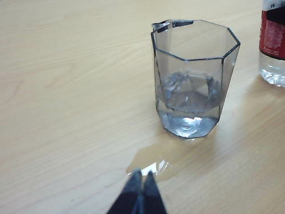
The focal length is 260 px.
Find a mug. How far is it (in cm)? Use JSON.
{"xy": [193, 82], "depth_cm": 22.7}
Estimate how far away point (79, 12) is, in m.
0.56
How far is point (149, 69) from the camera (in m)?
0.38
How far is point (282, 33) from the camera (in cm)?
29.1
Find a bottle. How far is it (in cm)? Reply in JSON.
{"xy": [278, 41], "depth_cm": 29.9}
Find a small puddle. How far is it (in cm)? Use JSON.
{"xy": [153, 156], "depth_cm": 25.5}
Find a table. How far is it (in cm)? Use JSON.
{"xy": [66, 64], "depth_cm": 38.7}
